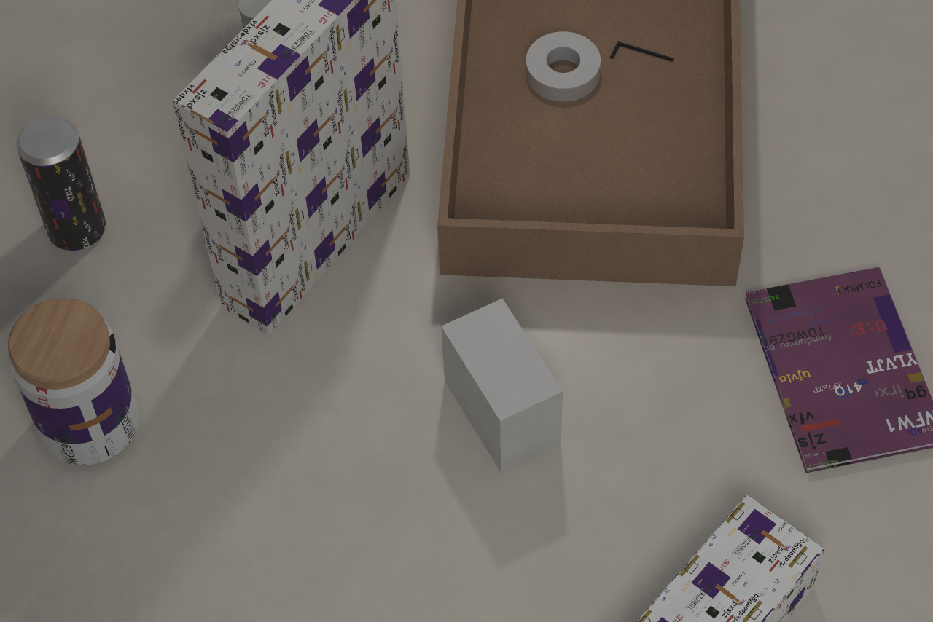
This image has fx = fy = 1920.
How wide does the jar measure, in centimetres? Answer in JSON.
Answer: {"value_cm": 8}
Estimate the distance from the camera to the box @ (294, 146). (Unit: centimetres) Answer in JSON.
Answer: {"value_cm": 153}
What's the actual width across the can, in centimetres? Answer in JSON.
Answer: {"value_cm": 5}
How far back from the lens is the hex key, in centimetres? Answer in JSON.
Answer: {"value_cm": 182}
